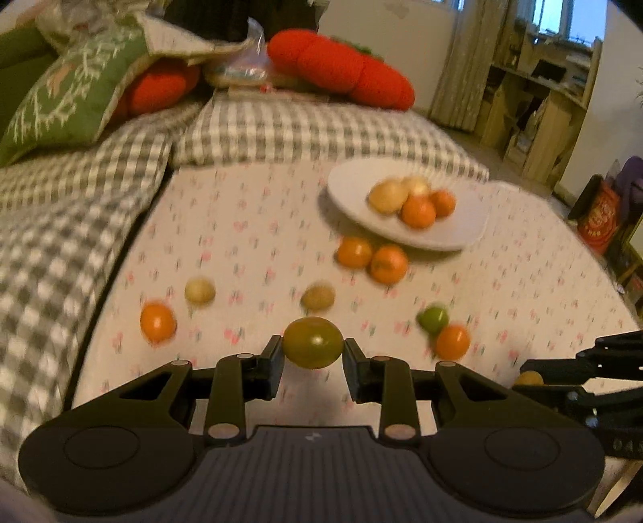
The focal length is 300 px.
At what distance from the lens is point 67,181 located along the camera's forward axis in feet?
1.069

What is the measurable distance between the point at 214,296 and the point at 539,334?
13.92 inches

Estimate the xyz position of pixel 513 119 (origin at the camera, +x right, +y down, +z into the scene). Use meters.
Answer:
(1.547, -1.201, 1.685)

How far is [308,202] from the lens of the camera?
15.38 inches

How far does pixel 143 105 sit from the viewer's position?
44.7 centimetres

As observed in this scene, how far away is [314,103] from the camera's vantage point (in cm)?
53.4

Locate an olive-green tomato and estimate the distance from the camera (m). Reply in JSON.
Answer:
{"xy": [312, 342], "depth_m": 0.140}

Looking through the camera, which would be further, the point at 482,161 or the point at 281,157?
the point at 482,161

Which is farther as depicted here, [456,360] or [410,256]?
[410,256]

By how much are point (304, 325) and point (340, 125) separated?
433 millimetres

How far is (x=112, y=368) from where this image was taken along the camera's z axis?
0.203 meters

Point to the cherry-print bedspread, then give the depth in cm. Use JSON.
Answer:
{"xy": [249, 225], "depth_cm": 34.8}

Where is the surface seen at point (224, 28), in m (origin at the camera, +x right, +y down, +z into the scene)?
(-0.330, -0.930, 0.808)

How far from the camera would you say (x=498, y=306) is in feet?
0.952

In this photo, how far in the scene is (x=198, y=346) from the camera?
0.231 metres

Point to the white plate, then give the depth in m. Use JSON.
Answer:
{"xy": [462, 237], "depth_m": 0.313}

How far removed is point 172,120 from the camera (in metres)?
0.481

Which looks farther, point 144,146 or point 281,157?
point 281,157

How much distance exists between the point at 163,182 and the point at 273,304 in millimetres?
289

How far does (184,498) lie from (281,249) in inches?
11.50
